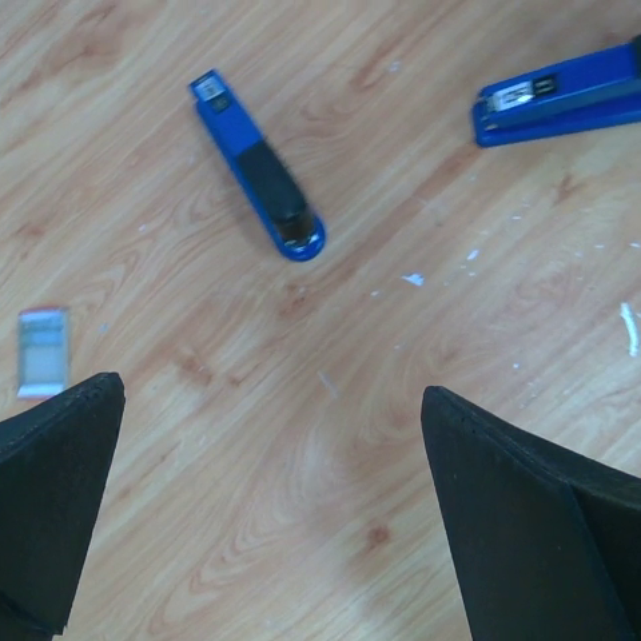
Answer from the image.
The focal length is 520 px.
**Distance between end-effector fingertips and the blue stapler at column 634, row 80?**
Around 30.1 cm.

